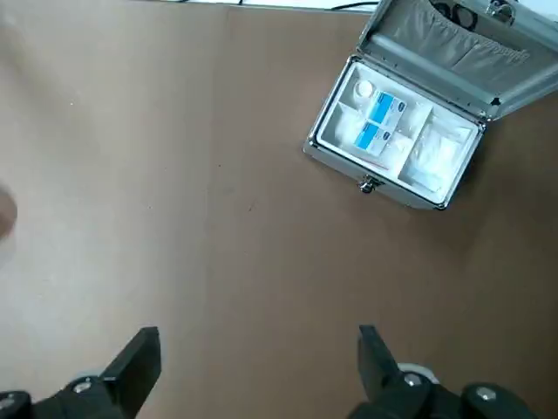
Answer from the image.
Give the depth of pixel (125, 234) relative to the camera.

64.3 centimetres

Give the depth of pixel (515, 373) relative to the camera.

67.9 centimetres

Give the depth of pixel (364, 209) relative to the camera.

65.6 centimetres

